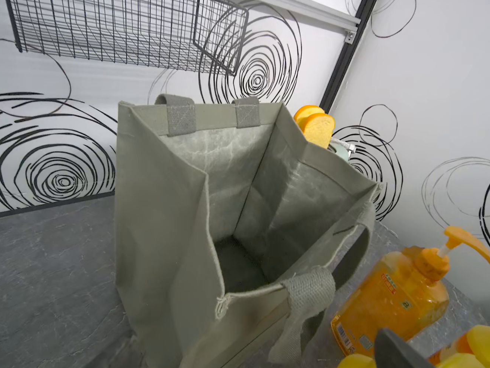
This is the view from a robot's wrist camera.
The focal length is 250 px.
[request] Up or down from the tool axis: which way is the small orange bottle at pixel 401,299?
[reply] down
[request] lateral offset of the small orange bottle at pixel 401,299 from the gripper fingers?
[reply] 19.5 centimeters right
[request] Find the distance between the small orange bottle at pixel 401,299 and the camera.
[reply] 33.5 centimeters
